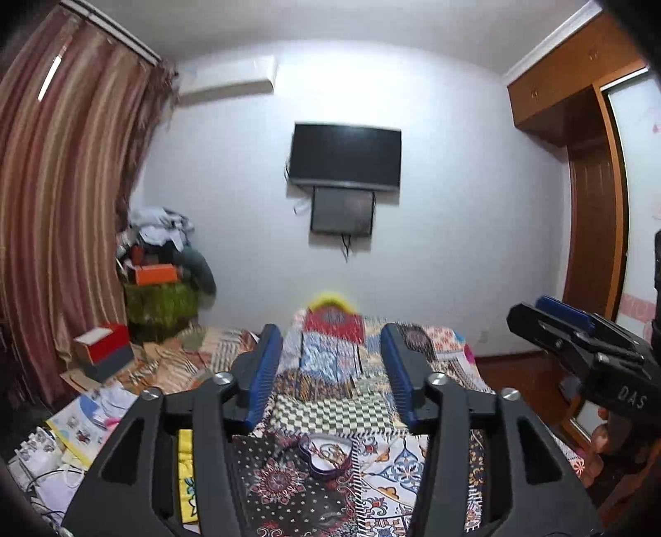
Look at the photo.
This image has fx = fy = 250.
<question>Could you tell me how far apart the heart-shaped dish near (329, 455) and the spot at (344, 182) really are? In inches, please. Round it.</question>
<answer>That's roughly 59 inches.</answer>
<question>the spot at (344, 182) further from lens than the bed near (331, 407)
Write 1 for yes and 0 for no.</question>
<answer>1</answer>
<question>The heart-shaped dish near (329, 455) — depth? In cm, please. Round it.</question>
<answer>I'd say 36 centimetres.</answer>
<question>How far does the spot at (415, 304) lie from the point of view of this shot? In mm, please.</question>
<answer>1734 millimetres or so.</answer>
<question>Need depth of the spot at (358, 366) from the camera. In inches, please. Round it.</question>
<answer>Maybe 32 inches.</answer>
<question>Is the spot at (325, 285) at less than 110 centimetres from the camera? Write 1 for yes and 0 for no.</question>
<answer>0</answer>
